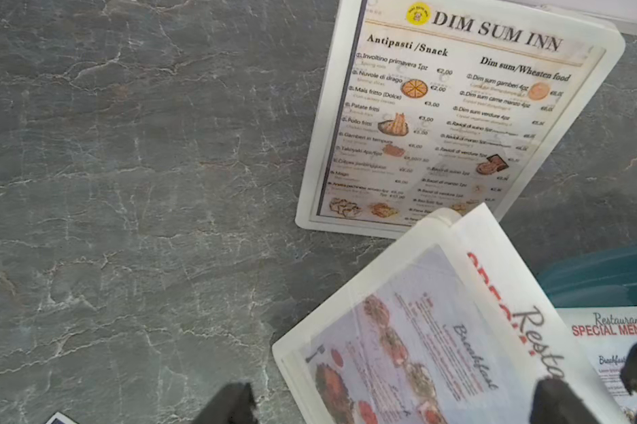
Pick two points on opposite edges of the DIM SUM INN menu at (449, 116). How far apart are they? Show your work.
Physical size ~ 16.9 cm
Opposite edges: (320, 90), (561, 140)
Size in pixels = sqrt((561 - 320)**2 + (140 - 90)**2) = 246 px
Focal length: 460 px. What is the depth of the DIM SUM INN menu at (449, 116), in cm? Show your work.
Depth = focal length * physical size / size in pixels = 460 * 16.9 / 246 = 31.6 cm
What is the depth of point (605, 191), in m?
0.494
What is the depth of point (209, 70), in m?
0.423
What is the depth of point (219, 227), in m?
0.367
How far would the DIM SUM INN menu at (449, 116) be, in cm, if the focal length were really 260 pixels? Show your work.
Depth = focal length * physical size / size in pixels = 260 * 16.9 / 246 = 17.9 cm
